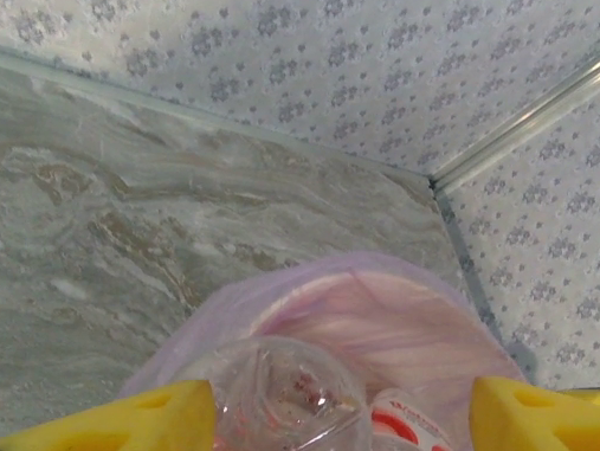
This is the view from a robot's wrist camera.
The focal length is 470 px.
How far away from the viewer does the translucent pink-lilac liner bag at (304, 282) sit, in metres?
0.228 m.
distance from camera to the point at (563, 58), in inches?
29.4 in.
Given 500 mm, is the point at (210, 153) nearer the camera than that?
No.
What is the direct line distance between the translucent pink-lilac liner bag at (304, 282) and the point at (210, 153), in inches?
17.6 in.
